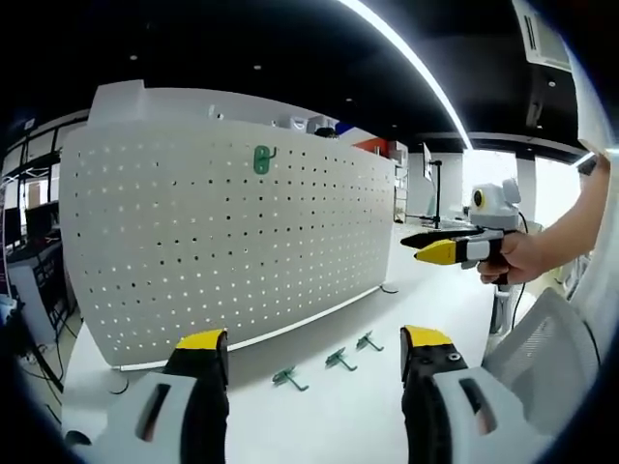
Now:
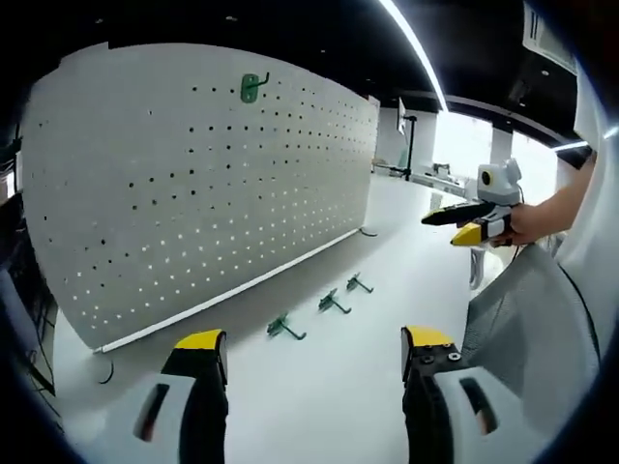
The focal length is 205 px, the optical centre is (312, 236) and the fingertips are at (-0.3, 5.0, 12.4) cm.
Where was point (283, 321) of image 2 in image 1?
[289, 373]
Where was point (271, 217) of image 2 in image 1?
[286, 278]
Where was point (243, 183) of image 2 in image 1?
[258, 248]
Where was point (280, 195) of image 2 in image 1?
[294, 258]
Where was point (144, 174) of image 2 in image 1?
[169, 236]
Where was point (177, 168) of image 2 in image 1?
[198, 234]
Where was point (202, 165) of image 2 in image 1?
[220, 232]
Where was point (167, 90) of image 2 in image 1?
[186, 163]
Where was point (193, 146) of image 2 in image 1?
[211, 215]
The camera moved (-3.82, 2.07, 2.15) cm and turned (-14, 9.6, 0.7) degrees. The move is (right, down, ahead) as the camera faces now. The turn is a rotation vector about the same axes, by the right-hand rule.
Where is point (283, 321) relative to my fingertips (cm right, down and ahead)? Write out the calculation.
Match in image 1: (289, 373)
Lens distortion: significant, but it mostly cancels in the depth
Corrected for the turn = (289, 373) rotated by (14, -9.6, -0.7) degrees = (259, 313)
Parallax in x = 259 − 283 = -24 px
Pixels from centre = 259 − 312 = -53 px
Depth = (focal length × move right − pixels from centre × move ahead) ÷ parallax = (205 × (-3.82) − (-53) × 2.15) ÷ (-24) = (-783.1 − (-113.95)) ÷ (-24) = -669.15 ÷ (-24) = 27.9 cm
Right of the camera ≈ -4.2 cm
Down from the camera ≈ 12.3 cm
Offset = (right, down, depth) − fingertips = (-4.2, 12.3, 27.9) − (-0.3, 5.0, 12.4) = (-3.9, 7.3, 15.5) cm
Is that point where the fingertips would close? no
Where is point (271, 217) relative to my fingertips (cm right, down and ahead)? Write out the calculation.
Match in image 1: (286, 278)
Lens distortion: small
Corrected for the turn = (286, 278) rotated by (14, -9.6, -0.7) degrees = (251, 228)
Parallax in x = 251 − 271 = -20 px
Pixels from centre = 251 − 312 = -61 px
Depth = (focal length × move right − pixels from centre × move ahead) ÷ parallax = (205 × (-3.82) − (-61) × 2.15) ÷ (-20) = (-783.1 − (-131.15)) ÷ (-20) = -651.95 ÷ (-20) = 32.6 cm
Right of the camera ≈ -6.7 cm
Down from the camera ≈ -3.1 cm
Offset = (right, down, depth) − fingertips = (-6.7, -3.1, 32.6) − (-0.3, 5.0, 12.4) = (-6.4, -8.1, 20.2) cm
Is that point where the fingertips would close? no
